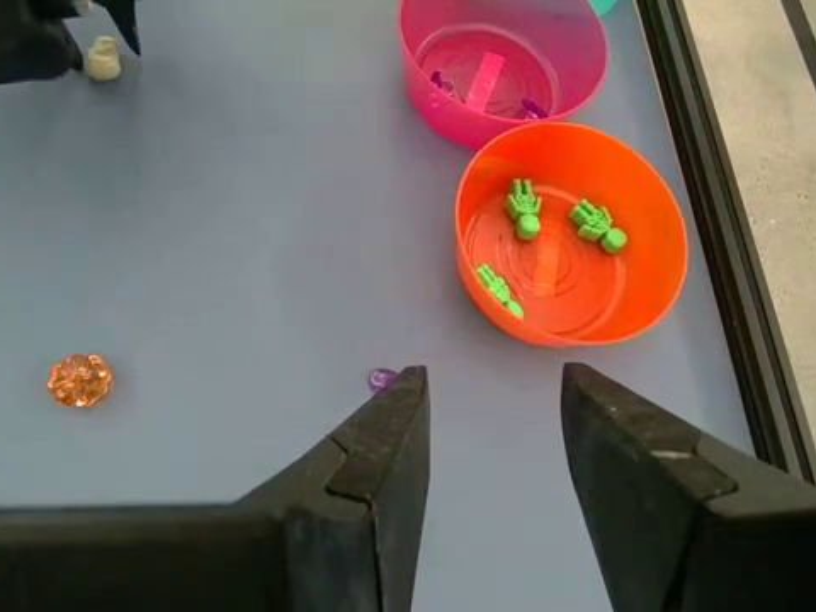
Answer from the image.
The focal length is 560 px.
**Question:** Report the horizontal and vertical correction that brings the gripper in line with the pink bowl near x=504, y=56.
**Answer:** 1.2 inches to the right, 3.1 inches up

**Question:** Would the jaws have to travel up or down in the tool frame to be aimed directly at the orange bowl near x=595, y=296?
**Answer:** down

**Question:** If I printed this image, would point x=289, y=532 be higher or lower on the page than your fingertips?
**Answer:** lower

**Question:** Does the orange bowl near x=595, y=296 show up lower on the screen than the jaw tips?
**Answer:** no

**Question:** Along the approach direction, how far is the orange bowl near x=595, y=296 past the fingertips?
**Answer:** approx. 7.4 inches

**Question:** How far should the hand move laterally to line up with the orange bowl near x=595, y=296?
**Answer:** 2.9 inches to the right

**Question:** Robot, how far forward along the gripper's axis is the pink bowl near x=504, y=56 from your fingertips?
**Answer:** approx. 11.1 inches

